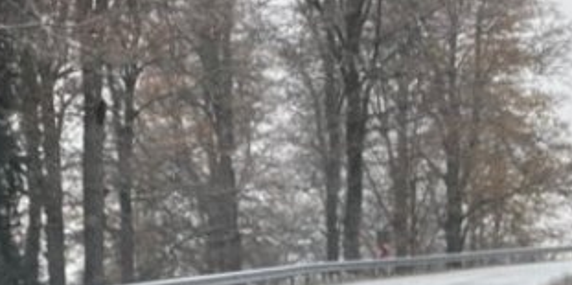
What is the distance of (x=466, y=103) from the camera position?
4277cm

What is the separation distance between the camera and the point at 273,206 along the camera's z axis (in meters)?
45.2

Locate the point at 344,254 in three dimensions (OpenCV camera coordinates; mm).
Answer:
(1949, 3710, 40368)

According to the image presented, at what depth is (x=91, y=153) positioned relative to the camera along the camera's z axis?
87.3 feet

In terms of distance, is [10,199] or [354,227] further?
[354,227]

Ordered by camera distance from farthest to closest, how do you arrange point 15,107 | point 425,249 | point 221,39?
point 425,249, point 221,39, point 15,107

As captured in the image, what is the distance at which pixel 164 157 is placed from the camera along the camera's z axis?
3712 cm

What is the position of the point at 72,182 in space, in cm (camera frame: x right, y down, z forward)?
(-651, 123, 3725)

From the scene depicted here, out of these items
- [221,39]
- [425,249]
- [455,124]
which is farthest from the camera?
[425,249]

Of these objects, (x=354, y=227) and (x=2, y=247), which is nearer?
(x=2, y=247)

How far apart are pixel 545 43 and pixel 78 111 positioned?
2002 cm

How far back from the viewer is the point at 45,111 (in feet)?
90.6

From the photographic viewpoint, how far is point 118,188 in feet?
105

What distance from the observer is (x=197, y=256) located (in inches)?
1671

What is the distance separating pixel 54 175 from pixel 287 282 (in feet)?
26.1

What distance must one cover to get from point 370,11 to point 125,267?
1289cm

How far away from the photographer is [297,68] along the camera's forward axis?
132ft

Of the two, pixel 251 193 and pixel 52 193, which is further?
pixel 251 193

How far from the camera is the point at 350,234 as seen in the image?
3916cm

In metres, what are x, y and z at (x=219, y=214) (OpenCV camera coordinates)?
(-2.15, 2.33, 39.65)

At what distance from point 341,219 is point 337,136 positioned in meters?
9.28

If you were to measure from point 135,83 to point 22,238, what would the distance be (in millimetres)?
5611

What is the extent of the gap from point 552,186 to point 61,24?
3017cm
